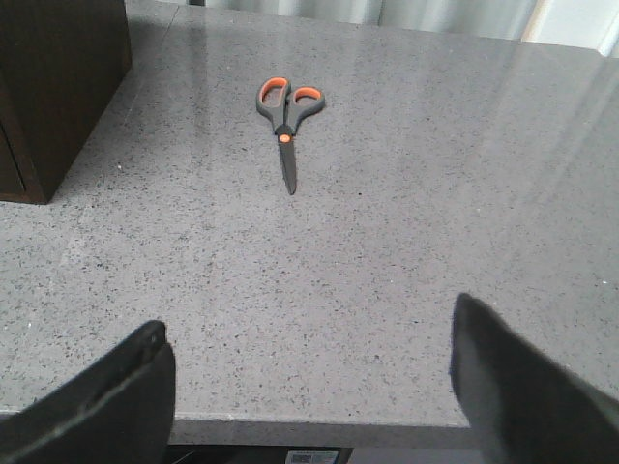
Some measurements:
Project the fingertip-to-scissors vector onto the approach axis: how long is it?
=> 0.443 metres
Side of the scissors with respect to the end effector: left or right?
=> Left
